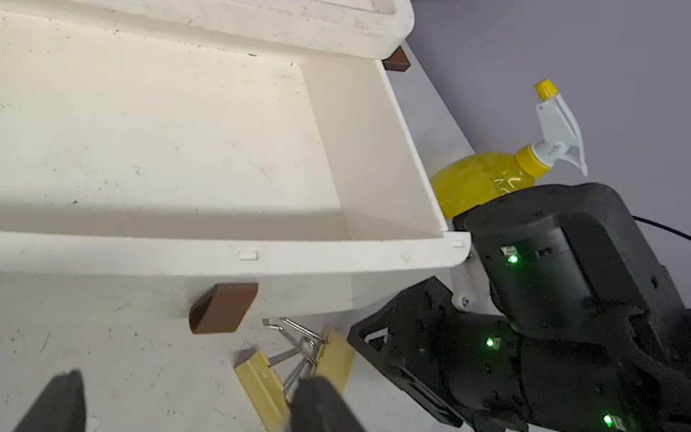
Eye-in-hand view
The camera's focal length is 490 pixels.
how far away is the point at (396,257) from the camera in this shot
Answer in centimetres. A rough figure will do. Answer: About 25 centimetres from the camera.
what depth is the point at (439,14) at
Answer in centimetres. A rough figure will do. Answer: About 82 centimetres.
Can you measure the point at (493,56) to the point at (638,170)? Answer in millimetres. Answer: About 216 millimetres.
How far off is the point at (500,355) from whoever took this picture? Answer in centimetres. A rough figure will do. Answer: 35 centimetres from the camera.
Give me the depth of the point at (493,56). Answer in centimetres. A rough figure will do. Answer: 77 centimetres.
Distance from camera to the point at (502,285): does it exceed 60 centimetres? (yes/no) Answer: No
